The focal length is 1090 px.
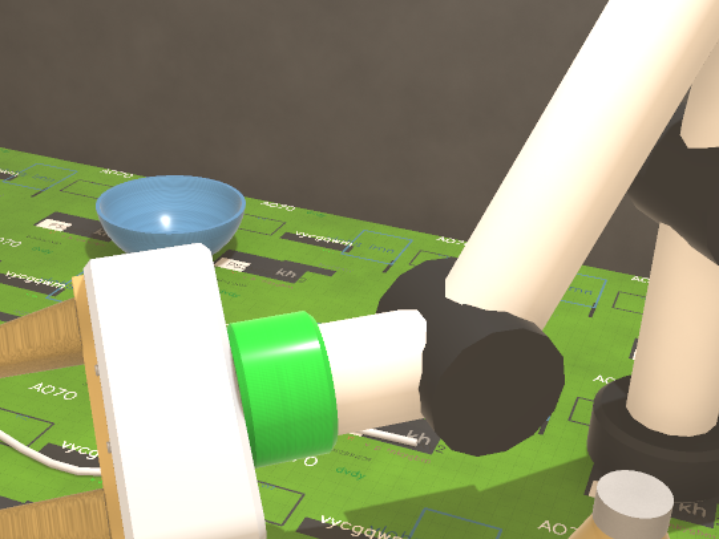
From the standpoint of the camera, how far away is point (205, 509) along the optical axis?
44.2 cm

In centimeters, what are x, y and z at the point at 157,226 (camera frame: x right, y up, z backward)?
(-16.2, 3.5, -87.5)

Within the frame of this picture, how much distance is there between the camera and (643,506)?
0.417 metres

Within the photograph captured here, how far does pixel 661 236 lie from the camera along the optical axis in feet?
1.860

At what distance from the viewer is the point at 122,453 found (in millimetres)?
447

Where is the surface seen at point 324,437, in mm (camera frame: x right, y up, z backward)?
(-15, -73, -474)

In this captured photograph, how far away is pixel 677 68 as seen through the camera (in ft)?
1.534

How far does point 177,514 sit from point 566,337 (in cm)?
39.0

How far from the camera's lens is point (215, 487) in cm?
44.6

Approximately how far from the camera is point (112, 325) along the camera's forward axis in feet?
1.531

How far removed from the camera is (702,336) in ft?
1.862

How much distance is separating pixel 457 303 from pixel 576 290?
1.163 ft

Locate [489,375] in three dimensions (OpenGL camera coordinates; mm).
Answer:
(57, -47, -477)

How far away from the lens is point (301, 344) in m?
0.471

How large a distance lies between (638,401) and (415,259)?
292 millimetres
